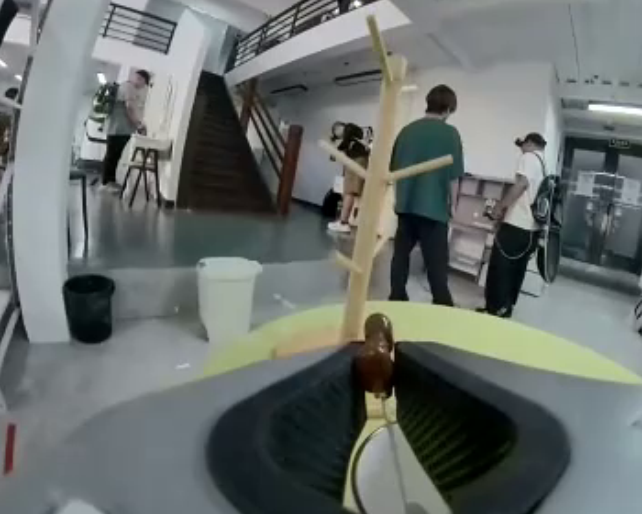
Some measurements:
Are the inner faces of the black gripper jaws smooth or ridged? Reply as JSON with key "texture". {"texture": "ridged"}
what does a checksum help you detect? Corrupted or altered data
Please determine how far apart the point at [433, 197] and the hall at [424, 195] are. Estimated: 0.06 meters.
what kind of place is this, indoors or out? It's indoors, in a big open room with white walls and a staircase going up.
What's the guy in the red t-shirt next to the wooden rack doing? The shirt by the wooden rack is green, not red, and he's standing with his back to the camera.
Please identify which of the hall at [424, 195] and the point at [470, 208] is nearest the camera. I'd say the hall at [424, 195].
